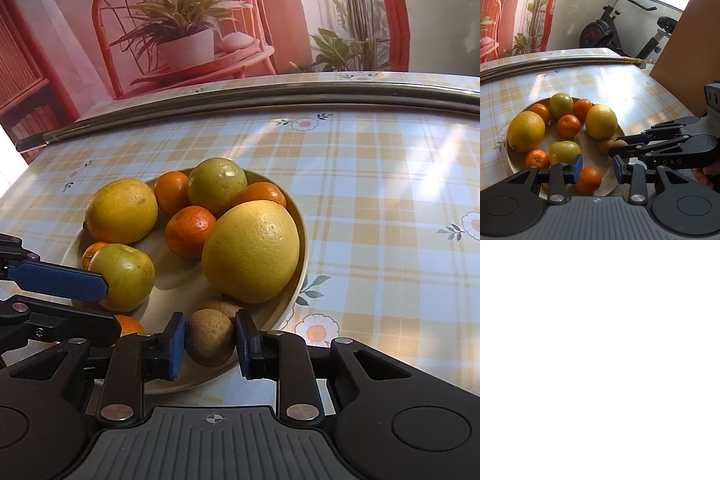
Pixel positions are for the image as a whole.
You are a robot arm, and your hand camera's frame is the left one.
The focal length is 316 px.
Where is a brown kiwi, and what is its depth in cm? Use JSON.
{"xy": [210, 344], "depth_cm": 12.3}
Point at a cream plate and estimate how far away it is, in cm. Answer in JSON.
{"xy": [303, 247], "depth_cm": 18.5}
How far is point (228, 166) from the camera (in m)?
0.233
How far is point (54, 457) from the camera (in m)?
0.041
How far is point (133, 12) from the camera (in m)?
0.553
